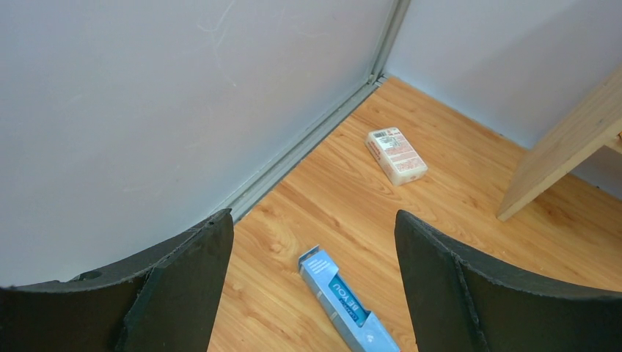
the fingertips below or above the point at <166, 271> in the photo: above
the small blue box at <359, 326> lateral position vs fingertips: 52 millimetres right
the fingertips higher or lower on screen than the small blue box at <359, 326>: higher
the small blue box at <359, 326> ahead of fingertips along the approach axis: 18 millimetres
